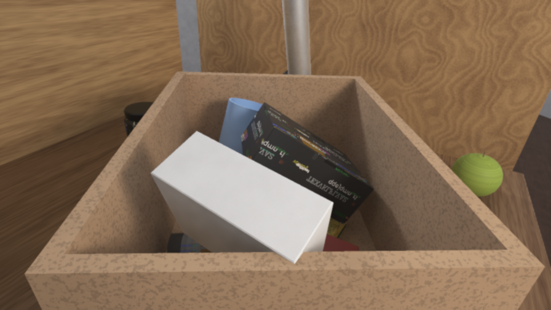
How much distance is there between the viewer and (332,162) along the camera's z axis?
382 mm

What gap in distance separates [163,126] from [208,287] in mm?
254

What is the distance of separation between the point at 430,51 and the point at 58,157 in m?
0.780

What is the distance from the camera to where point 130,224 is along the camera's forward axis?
0.293m

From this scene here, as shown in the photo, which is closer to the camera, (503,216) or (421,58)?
(503,216)

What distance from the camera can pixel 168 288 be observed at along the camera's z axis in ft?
0.622

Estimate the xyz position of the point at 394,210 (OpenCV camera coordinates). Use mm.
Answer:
(137, 64, 377)

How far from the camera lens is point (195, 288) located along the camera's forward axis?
19.1 centimetres

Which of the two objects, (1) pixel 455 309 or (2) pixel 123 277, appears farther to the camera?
(1) pixel 455 309

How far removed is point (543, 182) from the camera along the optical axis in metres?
2.192

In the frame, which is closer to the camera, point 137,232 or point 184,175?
point 184,175

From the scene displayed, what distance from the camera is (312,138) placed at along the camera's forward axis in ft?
1.416

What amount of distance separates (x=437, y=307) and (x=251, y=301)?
0.121 m

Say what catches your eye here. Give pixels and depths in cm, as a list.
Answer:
- box (305,160): 36.9 cm

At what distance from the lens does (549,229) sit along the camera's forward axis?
70.29 inches

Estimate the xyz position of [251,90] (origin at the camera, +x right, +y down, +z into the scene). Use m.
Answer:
(-0.040, -0.105, 0.533)

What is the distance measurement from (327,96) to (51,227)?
1.474ft

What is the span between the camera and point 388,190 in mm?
395
